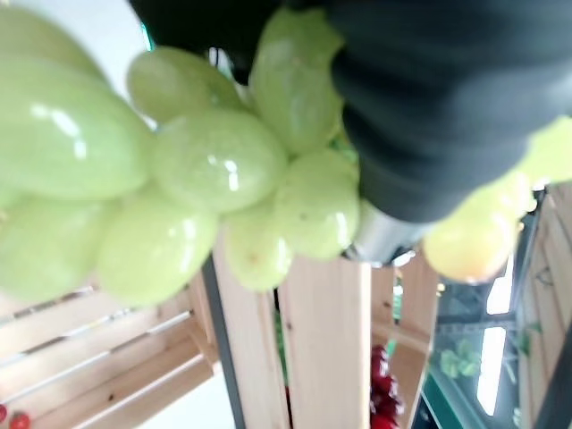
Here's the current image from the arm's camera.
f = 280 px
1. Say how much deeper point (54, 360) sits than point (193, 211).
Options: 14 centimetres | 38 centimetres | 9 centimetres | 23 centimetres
38 centimetres
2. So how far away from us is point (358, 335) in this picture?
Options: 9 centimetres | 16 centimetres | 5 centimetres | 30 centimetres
16 centimetres
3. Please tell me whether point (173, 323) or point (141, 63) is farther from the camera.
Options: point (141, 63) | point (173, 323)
point (173, 323)
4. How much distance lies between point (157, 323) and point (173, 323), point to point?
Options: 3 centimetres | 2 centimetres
3 centimetres
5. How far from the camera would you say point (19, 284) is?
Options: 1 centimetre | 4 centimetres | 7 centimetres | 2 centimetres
7 centimetres
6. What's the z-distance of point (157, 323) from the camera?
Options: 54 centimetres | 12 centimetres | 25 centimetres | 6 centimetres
54 centimetres
